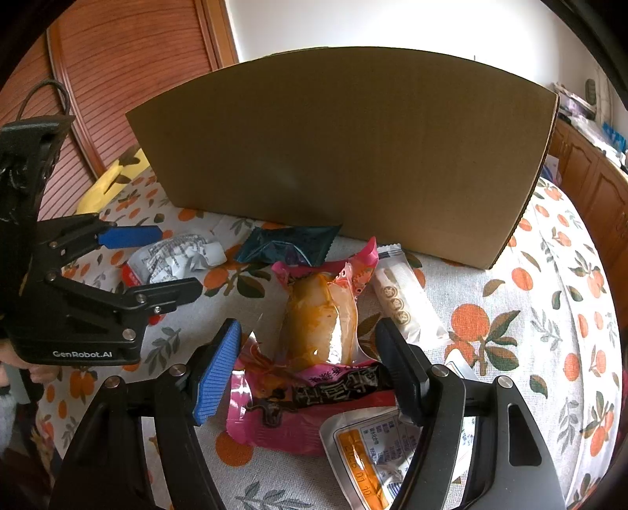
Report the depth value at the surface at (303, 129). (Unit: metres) 0.11 m
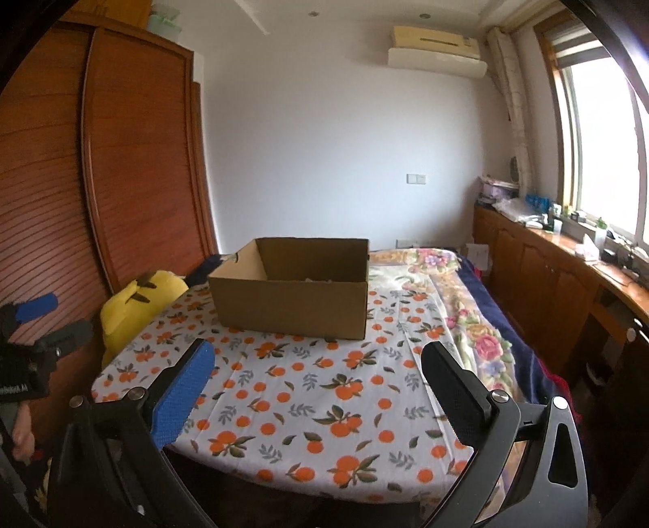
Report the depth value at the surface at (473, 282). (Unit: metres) 1.08 m
